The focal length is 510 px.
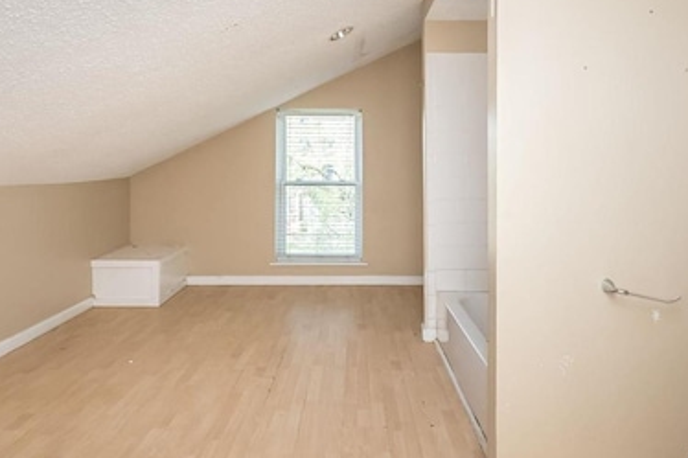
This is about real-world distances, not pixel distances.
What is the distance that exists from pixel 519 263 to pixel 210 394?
5.44 ft

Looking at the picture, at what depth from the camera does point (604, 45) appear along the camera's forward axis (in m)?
1.72

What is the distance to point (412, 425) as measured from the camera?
7.73 ft

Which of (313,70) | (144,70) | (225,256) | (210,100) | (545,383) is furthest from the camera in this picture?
(225,256)

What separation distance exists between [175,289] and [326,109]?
2.22 metres

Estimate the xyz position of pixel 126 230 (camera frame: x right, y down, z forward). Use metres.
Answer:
(-2.16, 0.01, 4.83)

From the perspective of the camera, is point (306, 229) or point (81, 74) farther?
point (306, 229)

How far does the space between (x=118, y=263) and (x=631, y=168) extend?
3.64 meters

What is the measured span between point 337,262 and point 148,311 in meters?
1.85

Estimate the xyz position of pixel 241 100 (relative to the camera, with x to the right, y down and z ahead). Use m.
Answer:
(-0.77, -0.97, 3.68)

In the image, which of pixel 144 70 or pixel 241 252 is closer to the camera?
pixel 144 70

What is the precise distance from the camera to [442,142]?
10.8 feet

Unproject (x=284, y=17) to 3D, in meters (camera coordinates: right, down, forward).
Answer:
(-0.30, -1.03, 2.38)

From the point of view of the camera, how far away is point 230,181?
494 centimetres

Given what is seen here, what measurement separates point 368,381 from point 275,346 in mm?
766

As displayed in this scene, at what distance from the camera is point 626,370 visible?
1.83 m

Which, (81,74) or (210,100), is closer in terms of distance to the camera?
(81,74)

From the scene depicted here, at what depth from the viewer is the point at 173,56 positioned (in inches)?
86.4

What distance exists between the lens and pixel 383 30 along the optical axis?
3.60m

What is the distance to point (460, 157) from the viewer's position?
3.32 meters

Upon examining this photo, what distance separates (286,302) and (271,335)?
87 cm

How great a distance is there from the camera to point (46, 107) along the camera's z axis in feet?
6.68

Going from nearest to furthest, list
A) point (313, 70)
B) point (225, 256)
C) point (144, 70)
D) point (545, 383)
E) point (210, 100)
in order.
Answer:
point (545, 383)
point (144, 70)
point (210, 100)
point (313, 70)
point (225, 256)
